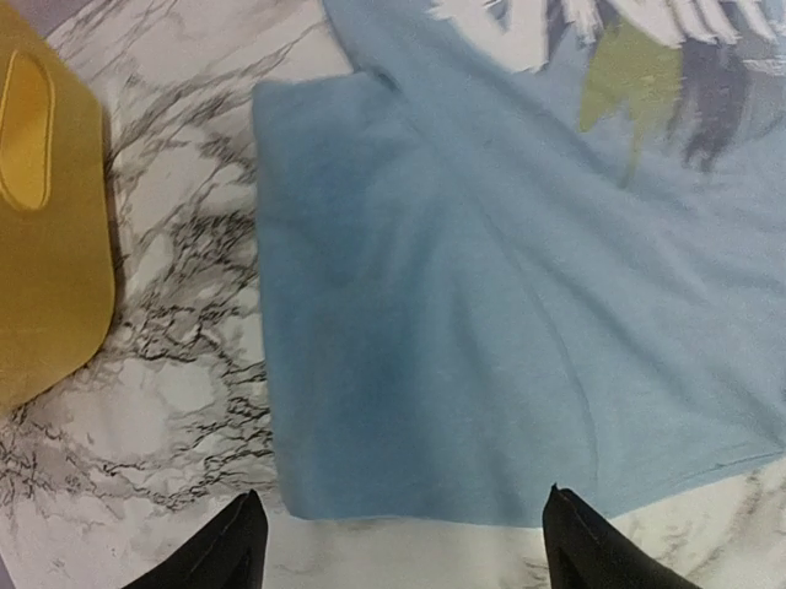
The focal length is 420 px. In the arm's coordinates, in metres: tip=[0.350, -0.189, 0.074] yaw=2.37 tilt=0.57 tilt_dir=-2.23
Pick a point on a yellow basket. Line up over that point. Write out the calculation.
Yellow basket: at (55, 257)
Going straight down, the gripper lands at: (416, 458)
Offset right in the picture ≈ -0.142 m
Offset up in the picture ≈ 0.078 m
Picture right, in the arm's axes = (cos(yaw), sin(yaw)) = (cos(2.37), sin(2.37)) = (-0.717, 0.697)
Picture up, in the arm's axes = (-sin(yaw), cos(yaw)) = (-0.697, -0.717)
Move = offset right · picture right + offset up · picture up = -0.142 · (-0.717, 0.697) + 0.078 · (-0.697, -0.717) = (0.047, -0.155) m
Goal = tip + move = (0.350, -0.189) + (0.047, -0.155) = (0.397, -0.344) m
Length of the move = √(0.047² + (-0.155)²) = 0.162 m
Already lined up (within 0.02 m)? 0.162 ≥ 0.02, so no
